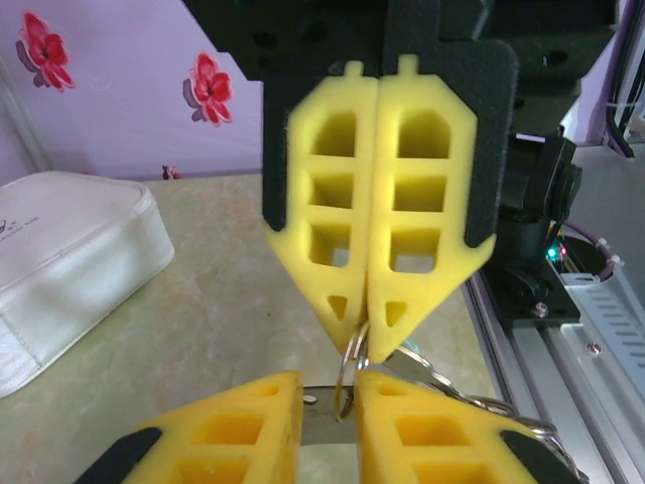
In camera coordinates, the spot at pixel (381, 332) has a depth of 9.0 cm.
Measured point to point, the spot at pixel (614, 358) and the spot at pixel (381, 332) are 33.5 cm apart.
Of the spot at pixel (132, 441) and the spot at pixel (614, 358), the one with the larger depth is the spot at pixel (614, 358).
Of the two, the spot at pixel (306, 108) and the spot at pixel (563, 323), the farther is the spot at pixel (563, 323).
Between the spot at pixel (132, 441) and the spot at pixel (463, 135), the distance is 8.0 cm.
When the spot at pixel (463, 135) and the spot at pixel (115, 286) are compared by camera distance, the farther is the spot at pixel (115, 286).
